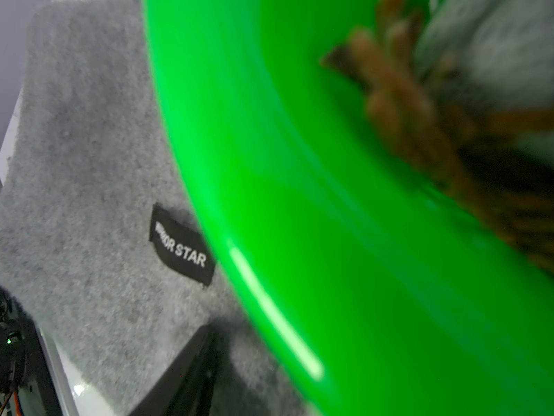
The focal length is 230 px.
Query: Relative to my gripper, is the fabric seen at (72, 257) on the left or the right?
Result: left
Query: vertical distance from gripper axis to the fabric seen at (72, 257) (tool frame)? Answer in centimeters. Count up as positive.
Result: +0.3
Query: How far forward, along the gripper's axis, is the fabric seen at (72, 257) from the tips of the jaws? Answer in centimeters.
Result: 4.4
